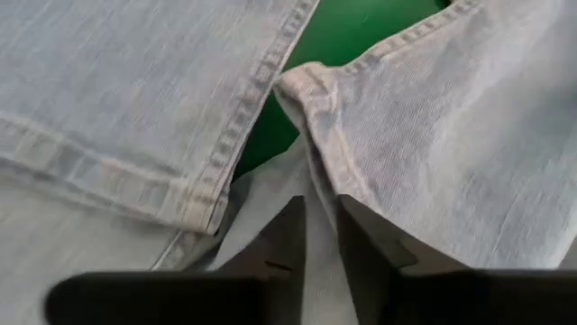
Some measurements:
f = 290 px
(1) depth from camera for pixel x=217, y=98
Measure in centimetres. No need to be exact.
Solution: 15 cm
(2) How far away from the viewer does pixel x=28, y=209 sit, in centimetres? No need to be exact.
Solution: 12 cm
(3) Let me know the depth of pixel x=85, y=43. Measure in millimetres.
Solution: 130 mm
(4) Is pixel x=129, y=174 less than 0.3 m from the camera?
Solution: yes
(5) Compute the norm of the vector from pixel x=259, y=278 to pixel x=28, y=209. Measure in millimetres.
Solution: 131 mm
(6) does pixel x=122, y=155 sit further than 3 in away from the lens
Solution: yes
